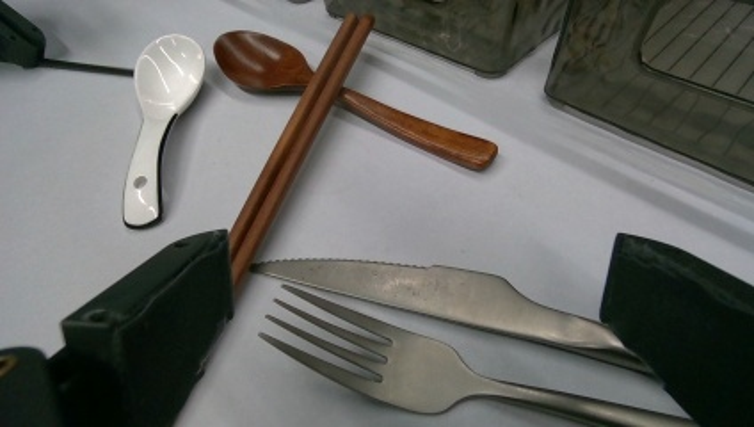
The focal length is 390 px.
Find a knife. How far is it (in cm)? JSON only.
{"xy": [472, 298], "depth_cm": 13.3}
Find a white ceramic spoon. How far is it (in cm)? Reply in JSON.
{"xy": [168, 73], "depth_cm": 22.3}
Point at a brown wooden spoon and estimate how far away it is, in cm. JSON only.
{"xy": [260, 63], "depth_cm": 22.0}
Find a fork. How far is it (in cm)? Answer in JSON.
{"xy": [422, 379], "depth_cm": 11.8}
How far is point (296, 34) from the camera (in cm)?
26.8
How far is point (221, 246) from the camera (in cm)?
7.6
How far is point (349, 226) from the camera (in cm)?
15.9
